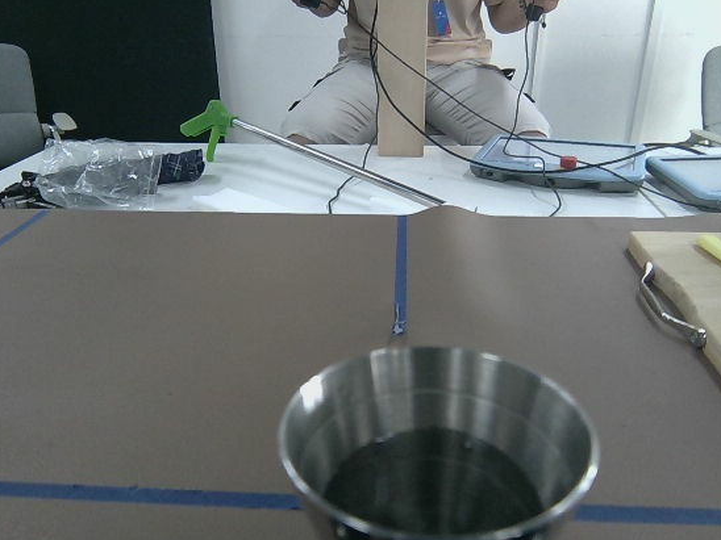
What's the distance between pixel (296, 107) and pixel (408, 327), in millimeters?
~1081 millimetres
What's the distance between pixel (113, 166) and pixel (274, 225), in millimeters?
~439 millimetres
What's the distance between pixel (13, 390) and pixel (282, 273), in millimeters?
~225 millimetres
